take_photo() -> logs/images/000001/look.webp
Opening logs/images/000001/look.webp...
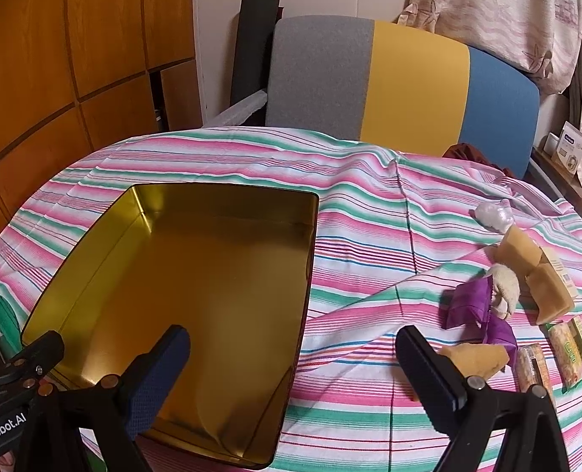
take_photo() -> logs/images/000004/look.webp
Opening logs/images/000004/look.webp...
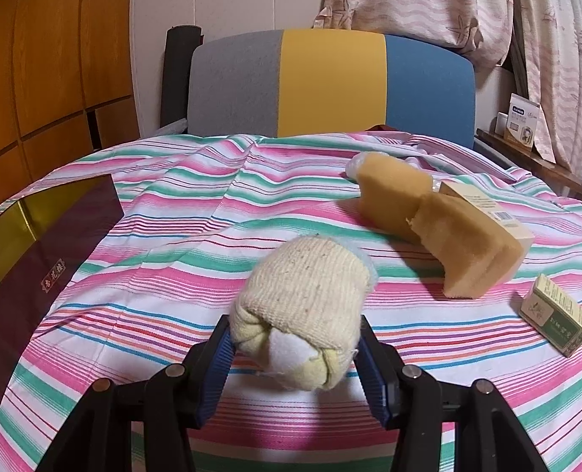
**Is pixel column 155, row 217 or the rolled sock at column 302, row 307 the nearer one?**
The rolled sock at column 302, row 307.

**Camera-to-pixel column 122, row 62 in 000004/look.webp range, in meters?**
Roughly 0.928 m.

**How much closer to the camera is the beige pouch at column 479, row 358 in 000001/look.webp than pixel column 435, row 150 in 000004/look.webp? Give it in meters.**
0.278 m.

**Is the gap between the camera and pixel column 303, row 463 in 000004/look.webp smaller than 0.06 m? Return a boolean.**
False

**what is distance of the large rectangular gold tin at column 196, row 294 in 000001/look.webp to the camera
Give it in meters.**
Roughly 0.258 m.

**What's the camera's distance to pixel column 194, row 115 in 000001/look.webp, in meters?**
Roughly 1.257 m.

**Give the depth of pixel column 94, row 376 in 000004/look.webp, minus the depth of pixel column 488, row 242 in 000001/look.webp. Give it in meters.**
-0.214 m.

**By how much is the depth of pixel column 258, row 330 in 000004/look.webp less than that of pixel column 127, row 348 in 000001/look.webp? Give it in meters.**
0.117 m.

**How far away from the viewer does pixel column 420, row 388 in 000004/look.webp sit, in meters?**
Roughly 0.060 m.

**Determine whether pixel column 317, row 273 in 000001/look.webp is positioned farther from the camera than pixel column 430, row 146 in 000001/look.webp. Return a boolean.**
False

